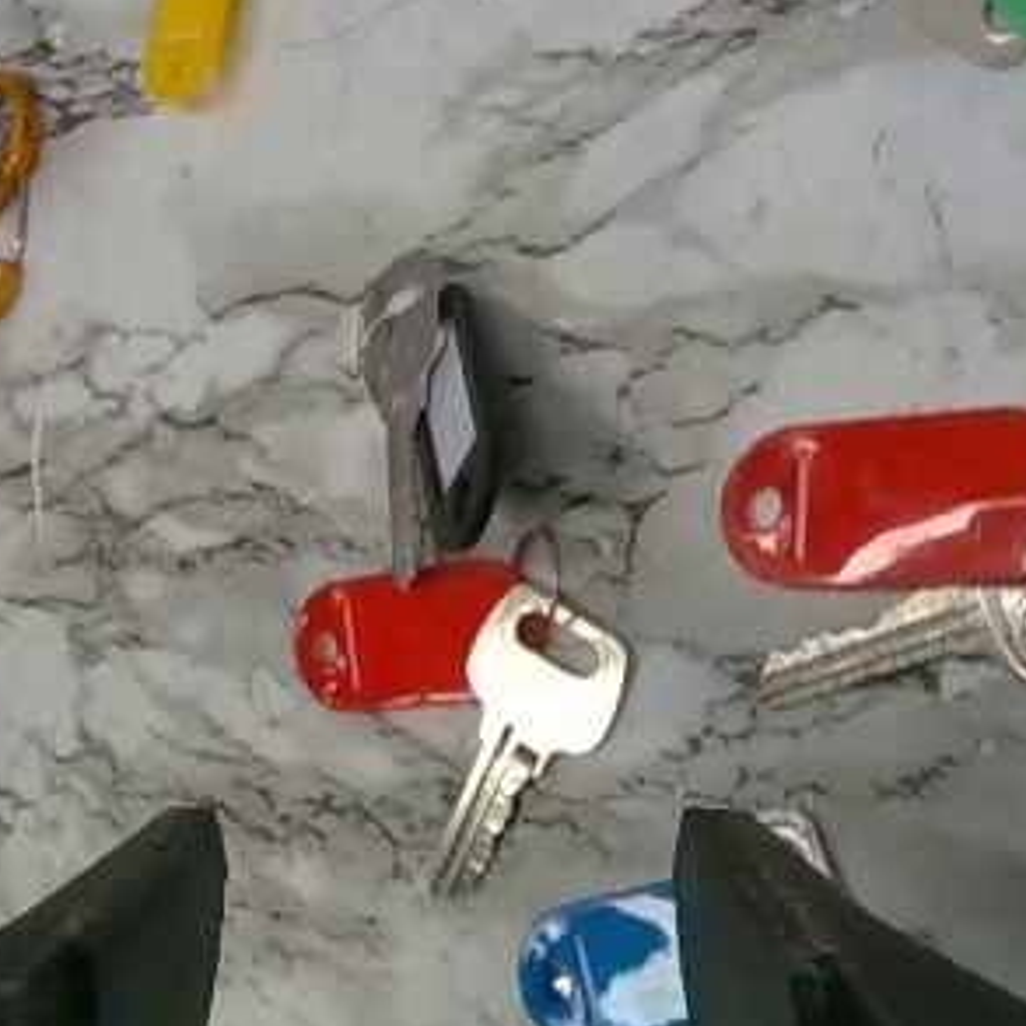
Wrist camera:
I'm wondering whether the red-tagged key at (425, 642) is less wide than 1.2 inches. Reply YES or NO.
YES.
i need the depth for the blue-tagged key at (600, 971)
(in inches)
Approx. 7.9 inches.
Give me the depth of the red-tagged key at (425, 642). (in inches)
Approx. 8.6 inches.
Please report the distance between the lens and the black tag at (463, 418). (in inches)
Approx. 7.9 inches.
